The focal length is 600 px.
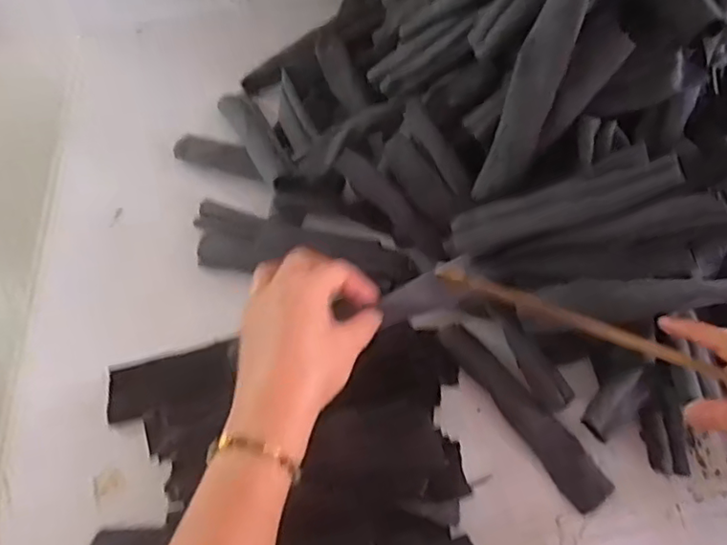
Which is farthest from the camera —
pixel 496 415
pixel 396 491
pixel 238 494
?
pixel 496 415

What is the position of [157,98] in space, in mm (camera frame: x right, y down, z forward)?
(-256, -225, 808)

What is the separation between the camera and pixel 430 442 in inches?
18.90

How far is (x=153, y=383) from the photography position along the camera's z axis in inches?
21.31

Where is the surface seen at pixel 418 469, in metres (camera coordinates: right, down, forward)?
(0.045, 0.150, 0.465)

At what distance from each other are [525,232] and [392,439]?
0.20 meters

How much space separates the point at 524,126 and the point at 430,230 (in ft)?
0.41

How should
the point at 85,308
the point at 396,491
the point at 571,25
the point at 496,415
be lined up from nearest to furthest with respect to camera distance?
the point at 571,25 < the point at 396,491 < the point at 496,415 < the point at 85,308

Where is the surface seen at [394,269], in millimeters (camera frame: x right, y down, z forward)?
(32, -4, 556)

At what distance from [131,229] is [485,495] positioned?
41.7cm

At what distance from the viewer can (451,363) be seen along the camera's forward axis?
524mm

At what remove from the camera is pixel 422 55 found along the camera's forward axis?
54.9cm

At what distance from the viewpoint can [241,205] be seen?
2.073ft

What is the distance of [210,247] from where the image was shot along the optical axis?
60.2 centimetres

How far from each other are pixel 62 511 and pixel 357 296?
28.9 cm

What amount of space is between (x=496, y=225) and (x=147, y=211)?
0.36m

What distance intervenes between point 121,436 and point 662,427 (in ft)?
1.45

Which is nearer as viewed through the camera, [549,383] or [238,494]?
[238,494]

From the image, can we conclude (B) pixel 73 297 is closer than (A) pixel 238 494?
No

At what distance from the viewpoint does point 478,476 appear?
483mm

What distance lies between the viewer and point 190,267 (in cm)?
61.6

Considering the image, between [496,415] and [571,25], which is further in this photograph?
[496,415]

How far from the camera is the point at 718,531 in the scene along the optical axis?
1.459ft
